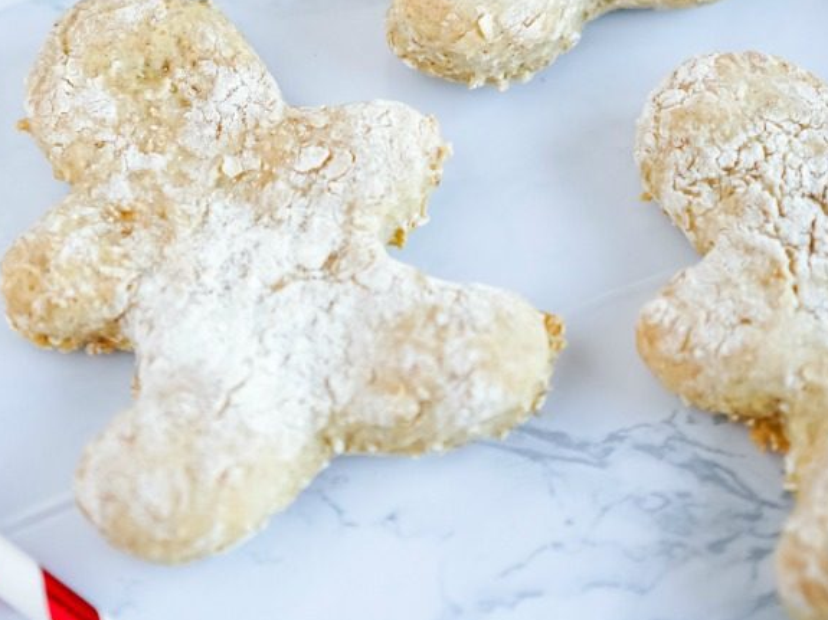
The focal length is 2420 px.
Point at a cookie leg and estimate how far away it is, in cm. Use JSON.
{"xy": [192, 473], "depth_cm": 29.1}
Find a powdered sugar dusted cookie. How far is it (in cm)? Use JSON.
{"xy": [242, 275], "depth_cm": 31.0}
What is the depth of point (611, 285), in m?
0.324
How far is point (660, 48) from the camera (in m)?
0.349
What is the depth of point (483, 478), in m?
0.306
